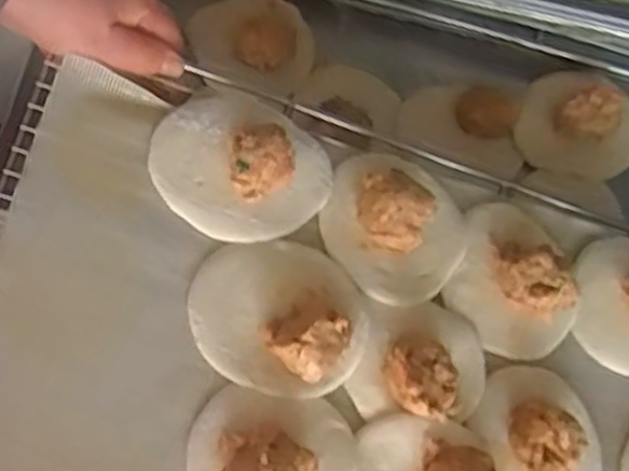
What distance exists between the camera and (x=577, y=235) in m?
0.532

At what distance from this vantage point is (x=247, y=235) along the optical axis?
1.522 ft

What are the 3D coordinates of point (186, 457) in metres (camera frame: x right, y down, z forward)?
(-0.070, 0.120, 0.434)

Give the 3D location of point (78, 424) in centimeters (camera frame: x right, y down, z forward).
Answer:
(-12.8, 10.3, 42.6)

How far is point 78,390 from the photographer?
1.411 ft

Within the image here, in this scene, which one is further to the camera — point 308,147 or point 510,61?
point 510,61

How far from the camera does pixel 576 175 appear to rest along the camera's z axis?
60.0 cm

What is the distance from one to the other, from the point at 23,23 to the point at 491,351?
1.098ft

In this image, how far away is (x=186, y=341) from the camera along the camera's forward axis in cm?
44.8

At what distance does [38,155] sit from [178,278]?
108mm

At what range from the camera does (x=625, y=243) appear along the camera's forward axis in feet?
1.771

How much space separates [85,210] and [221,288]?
0.090 metres

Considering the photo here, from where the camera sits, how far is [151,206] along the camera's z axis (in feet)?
1.507

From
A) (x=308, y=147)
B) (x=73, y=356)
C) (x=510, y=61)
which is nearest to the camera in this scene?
(x=73, y=356)

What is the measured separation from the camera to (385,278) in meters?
0.480

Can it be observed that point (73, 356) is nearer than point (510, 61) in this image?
Yes

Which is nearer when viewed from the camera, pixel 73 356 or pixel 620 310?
pixel 73 356

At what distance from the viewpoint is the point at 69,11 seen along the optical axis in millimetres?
430

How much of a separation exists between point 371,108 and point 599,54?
167 mm

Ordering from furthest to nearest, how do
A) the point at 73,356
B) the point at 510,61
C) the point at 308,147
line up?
the point at 510,61 → the point at 308,147 → the point at 73,356

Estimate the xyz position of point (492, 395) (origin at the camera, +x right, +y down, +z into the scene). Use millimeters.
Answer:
(102, 93, 489)

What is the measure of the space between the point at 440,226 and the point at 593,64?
0.686ft

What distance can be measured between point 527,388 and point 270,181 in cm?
19.7
